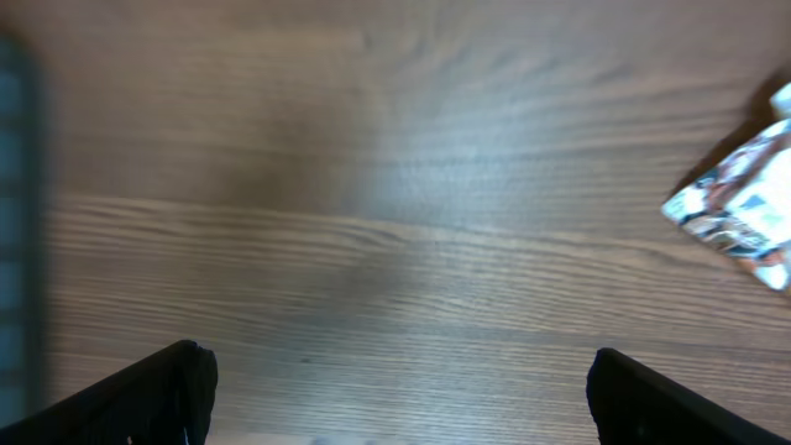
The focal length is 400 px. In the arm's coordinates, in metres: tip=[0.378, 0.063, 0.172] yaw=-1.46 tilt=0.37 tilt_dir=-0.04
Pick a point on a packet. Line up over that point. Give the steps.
Packet: at (729, 209)
Going straight down, the gripper lands at: (380, 248)
Offset right in the picture ~ 0.235 m
Offset up in the picture ~ 0.030 m
Picture right, in the arm's axes = (cos(yaw), sin(yaw)) = (cos(-1.46), sin(-1.46)) = (0.111, -0.994)
Picture up, in the arm's axes = (-sin(yaw), cos(yaw)) = (0.994, 0.111)
Move = offset right * picture right + offset up * picture up = 0.235 * (0.111, -0.994) + 0.030 * (0.994, 0.111) = (0.056, -0.230) m
New position = tip + move = (0.378, 0.063) + (0.056, -0.230) = (0.434, -0.167) m
Distance to move = sqrt(0.056**2 + (-0.230)**2) = 0.237 m
Already lined up (within 0.02 m)? 0.237 >= 0.02, so no
